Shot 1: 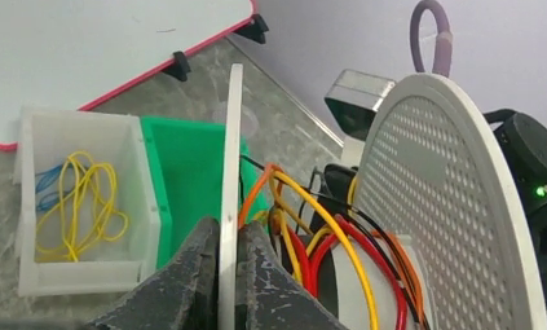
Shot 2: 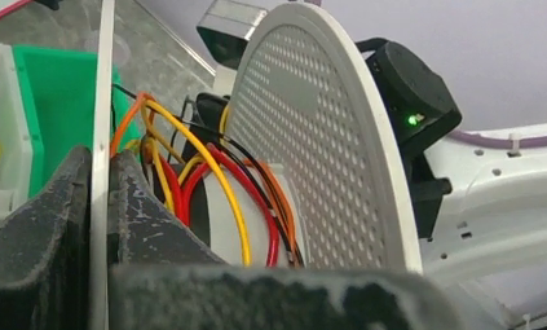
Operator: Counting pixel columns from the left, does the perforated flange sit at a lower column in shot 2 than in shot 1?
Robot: yes
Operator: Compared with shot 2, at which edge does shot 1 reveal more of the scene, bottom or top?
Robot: top
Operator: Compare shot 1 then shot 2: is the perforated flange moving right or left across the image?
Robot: left
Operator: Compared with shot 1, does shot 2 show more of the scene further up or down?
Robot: down
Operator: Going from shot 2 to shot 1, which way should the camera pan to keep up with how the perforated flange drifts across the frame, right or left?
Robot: right
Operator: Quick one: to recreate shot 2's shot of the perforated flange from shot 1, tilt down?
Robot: yes
